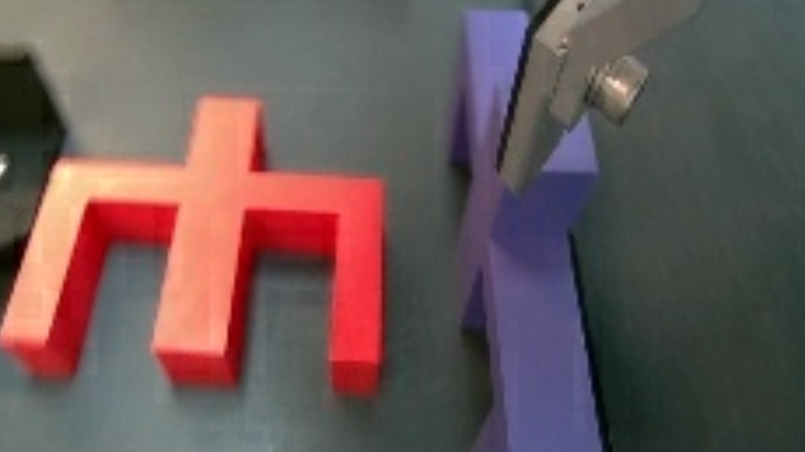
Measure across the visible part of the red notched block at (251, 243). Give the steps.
Actual span ≈ 15.4 cm
Edges: (34, 233), (380, 249)
Span in pixels = √((380 − 34)² + (249 − 233)²) = 346 px
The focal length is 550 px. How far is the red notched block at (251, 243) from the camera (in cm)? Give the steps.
Distance = focal length × actual span / span in pixels = 550 × 15.4 / 346 = 24.5 cm
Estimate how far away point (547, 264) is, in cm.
20.2
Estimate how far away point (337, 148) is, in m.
0.305
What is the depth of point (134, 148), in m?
0.300
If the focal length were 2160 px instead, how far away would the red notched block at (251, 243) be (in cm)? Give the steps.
Distance = focal length × actual span / span in pixels = 2160 × 15.4 / 346 = 96.1 cm
